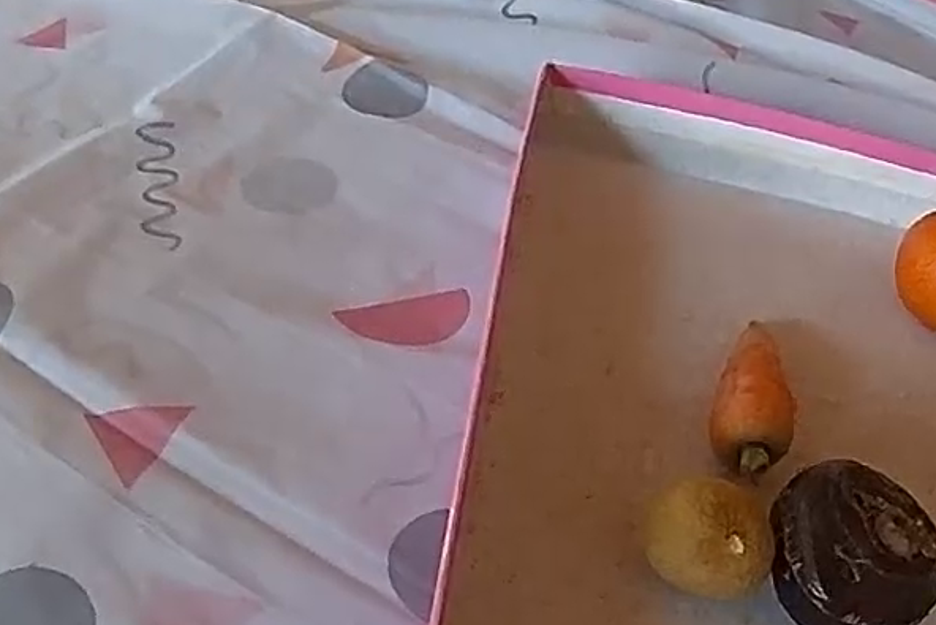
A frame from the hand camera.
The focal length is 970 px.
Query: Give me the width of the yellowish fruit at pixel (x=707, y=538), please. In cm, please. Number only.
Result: 2.7
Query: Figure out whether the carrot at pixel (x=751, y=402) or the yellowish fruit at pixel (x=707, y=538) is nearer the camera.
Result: yellowish fruit
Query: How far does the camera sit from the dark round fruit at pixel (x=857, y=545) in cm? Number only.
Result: 19.7
